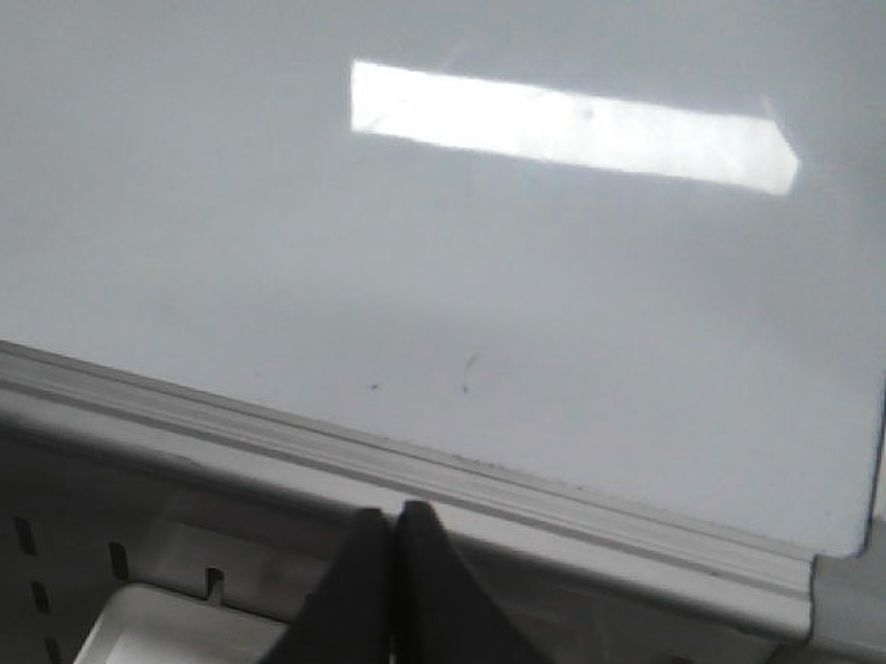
Q: gripper cam: up or down to line up with the white tray seen at (149, 652)?
A: Down
Q: to reach the white tray seen at (149, 652) do the jaws go right? True or false?
A: False
Q: What depth does the camera see the white tray seen at (149, 652) at? (in inches)
A: 12.0 inches
